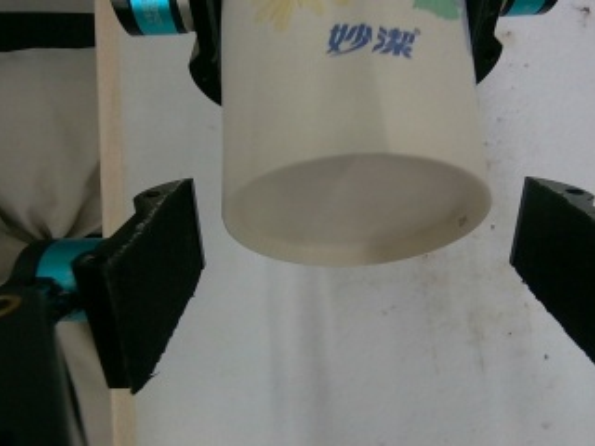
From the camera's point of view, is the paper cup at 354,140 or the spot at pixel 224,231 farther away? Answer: The spot at pixel 224,231.
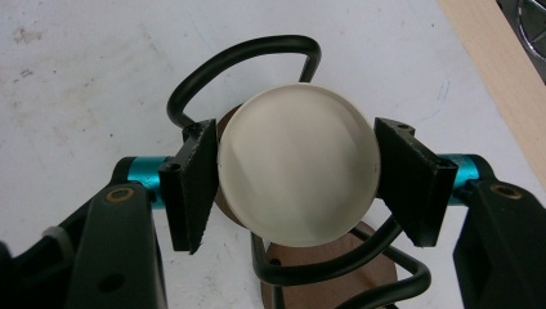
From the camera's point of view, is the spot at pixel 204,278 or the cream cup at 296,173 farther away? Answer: The spot at pixel 204,278.
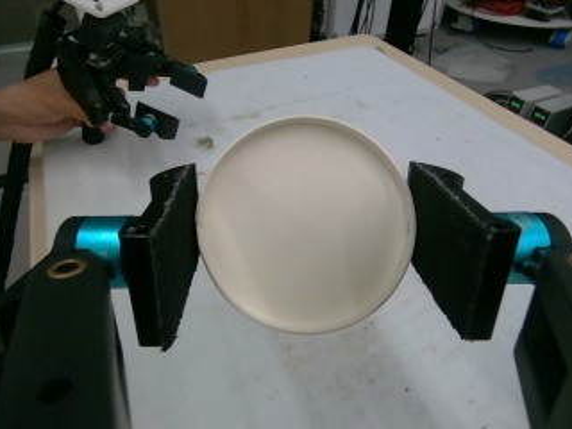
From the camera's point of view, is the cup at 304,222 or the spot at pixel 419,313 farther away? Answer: The spot at pixel 419,313.
